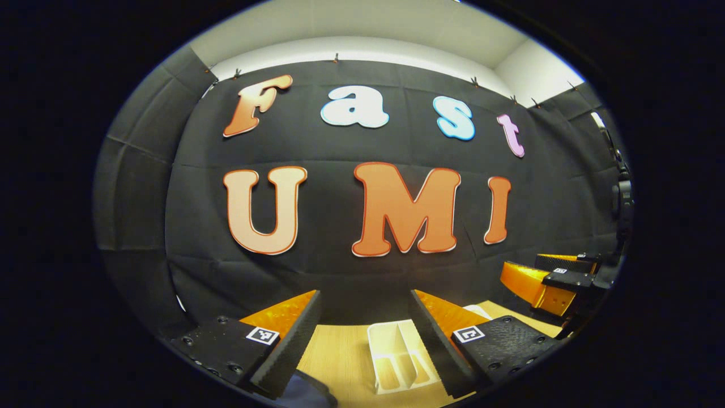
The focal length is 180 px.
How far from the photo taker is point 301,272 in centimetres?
55.8

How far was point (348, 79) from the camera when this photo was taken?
1.926ft

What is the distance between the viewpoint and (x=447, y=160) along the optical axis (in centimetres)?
59.2

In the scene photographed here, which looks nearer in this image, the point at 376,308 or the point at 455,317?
the point at 455,317

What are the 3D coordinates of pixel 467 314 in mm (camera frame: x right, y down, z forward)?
(67, 78, 81)

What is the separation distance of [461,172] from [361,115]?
1.432 feet

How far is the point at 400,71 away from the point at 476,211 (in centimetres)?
77.1

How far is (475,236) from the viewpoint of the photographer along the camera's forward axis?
1.945 ft

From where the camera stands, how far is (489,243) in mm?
597

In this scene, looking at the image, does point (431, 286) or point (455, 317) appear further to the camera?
point (431, 286)

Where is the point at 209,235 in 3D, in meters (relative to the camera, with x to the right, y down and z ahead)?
(-0.588, 0.124, 0.508)

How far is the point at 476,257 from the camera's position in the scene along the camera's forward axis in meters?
0.59

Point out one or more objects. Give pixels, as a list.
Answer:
- bookshelf [400, 353]

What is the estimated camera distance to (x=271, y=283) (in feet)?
1.84

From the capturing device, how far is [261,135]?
0.55 metres

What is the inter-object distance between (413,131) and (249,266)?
2.734 ft

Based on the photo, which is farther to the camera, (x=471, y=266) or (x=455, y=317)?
(x=471, y=266)

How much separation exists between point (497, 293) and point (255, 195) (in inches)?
45.63
